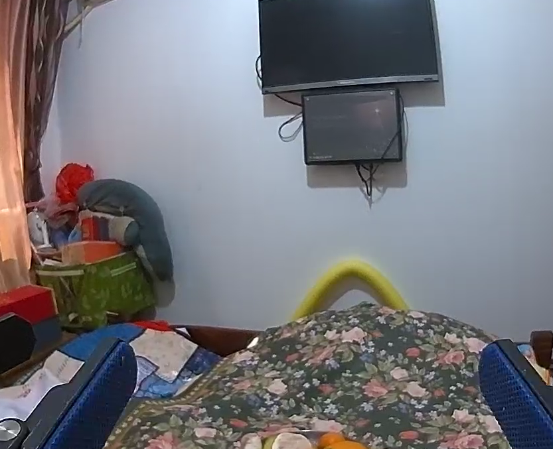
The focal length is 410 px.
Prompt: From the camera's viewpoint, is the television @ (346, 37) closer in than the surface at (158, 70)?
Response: Yes.

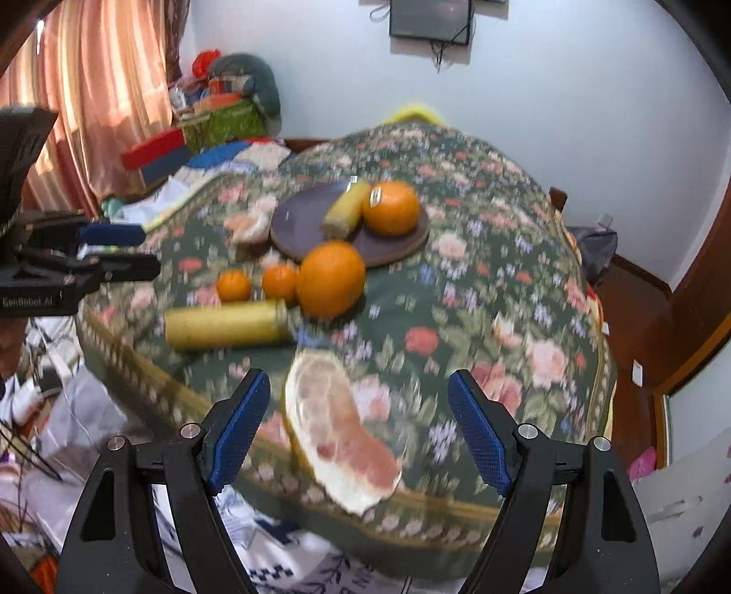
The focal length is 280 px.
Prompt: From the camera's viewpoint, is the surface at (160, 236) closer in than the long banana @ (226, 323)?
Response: No.

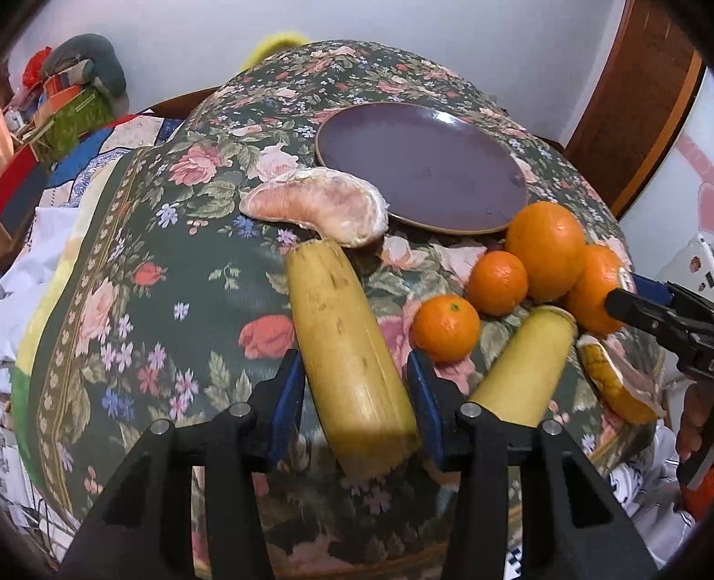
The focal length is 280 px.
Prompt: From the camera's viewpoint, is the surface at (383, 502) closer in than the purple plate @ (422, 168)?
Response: Yes.

